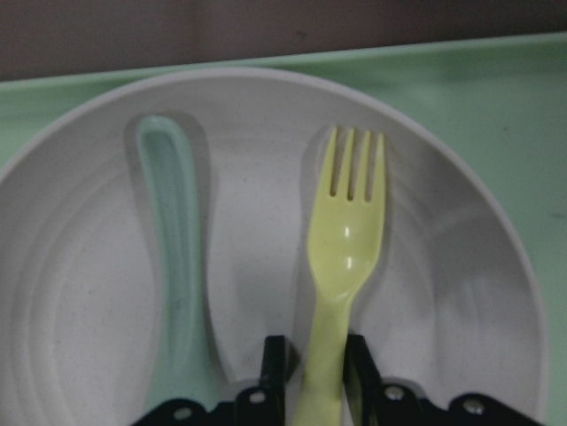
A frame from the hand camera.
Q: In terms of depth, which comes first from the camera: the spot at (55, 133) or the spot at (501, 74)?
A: The spot at (55, 133), I think.
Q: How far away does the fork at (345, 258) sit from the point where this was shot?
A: Looks like 14.1 cm.
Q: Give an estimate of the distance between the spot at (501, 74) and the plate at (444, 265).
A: Close to 7.1 cm.
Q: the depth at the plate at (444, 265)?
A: It's 14.7 cm away.
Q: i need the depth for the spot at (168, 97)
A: About 12.4 cm from the camera.
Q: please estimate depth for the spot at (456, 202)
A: Around 13.9 cm.
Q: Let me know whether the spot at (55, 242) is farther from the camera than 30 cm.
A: no
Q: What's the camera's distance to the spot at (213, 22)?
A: That's 14.5 cm.
